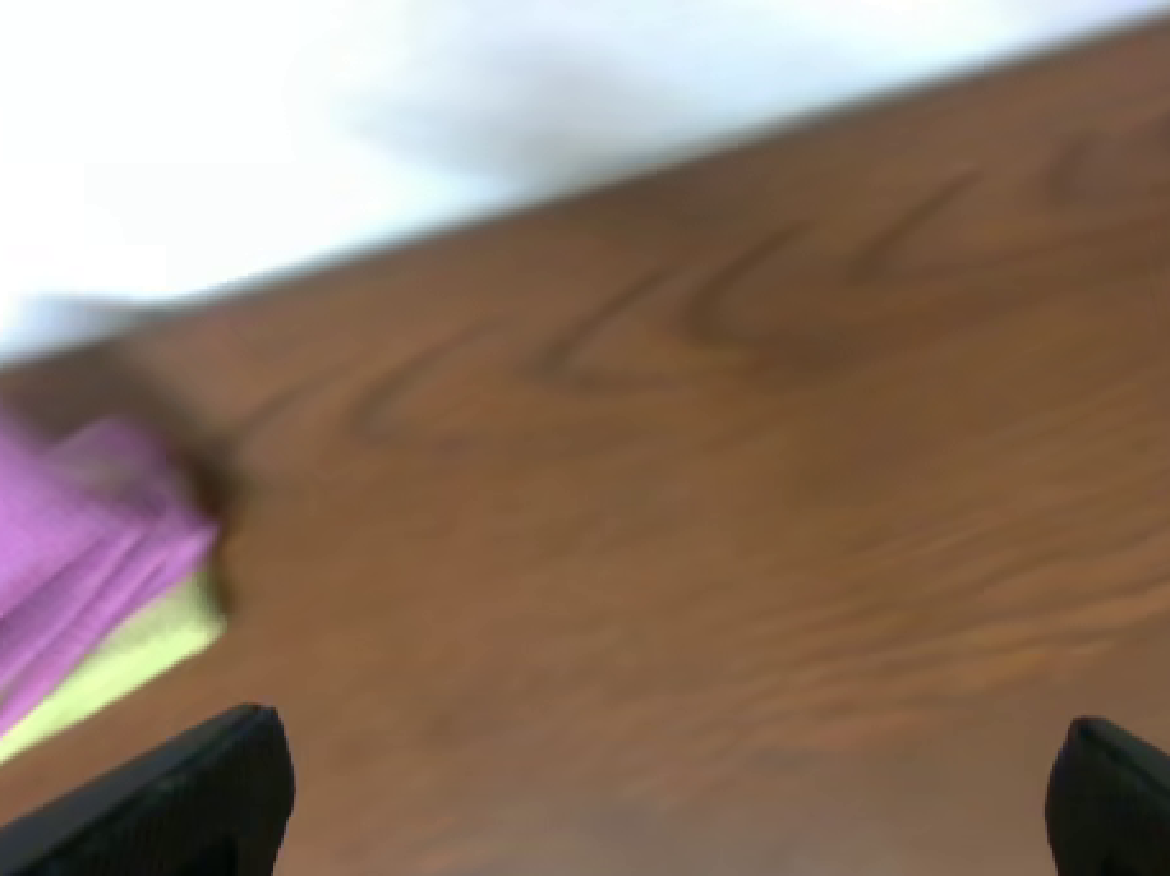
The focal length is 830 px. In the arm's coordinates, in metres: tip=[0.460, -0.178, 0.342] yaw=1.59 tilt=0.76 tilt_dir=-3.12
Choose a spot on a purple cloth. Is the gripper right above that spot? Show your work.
Purple cloth: at (19, 537)
Going straight down, the gripper lands at: (659, 728)
Error right in the picture ≈ -0.274 m
Error up in the picture ≈ 0.074 m
Picture right, in the arm's axes = (cos(yaw), sin(yaw)) = (cos(1.59), sin(1.59)) = (-0.019, 1.000)
Picture up, in the arm's axes = (-sin(yaw), cos(yaw)) = (-1.000, -0.019)
Move = error right * picture right + error up * picture up = -0.274 * (-0.019, 1.000) + 0.074 * (-1.000, -0.019) = (-0.069, -0.275) m
Target = tip + move = (0.460, -0.178) + (-0.069, -0.275) = (0.391, -0.453) m
Distance to move = sqrt((-0.069)^2 + (-0.275)^2) = 0.284 m
Lined up (within 0.02 m)? 0.284 >= 0.02, so no
